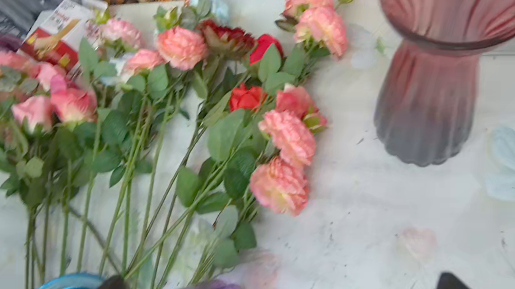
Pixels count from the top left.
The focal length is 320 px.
Q1. State whether the blooms seen at x=179, y=47 appears left or right of the gripper.
A1. Left.

Q2. Tell me the distance from the viewpoint to the blooms seen at x=179, y=47.
A2. About 451 mm.

